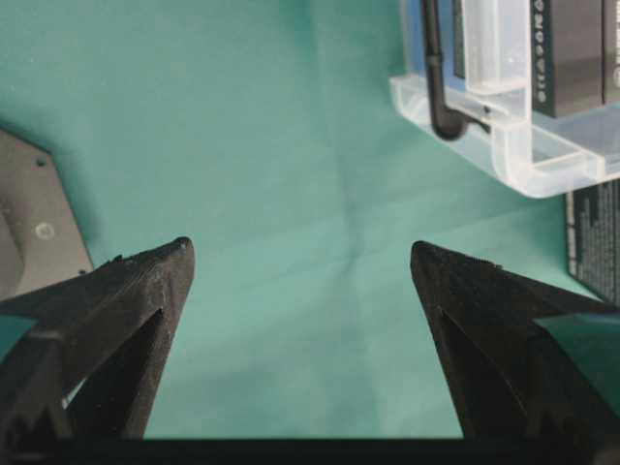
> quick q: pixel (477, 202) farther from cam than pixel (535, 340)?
Yep.
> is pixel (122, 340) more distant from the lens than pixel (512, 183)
Nope.
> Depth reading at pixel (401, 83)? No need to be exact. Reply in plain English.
Maybe 415 mm.
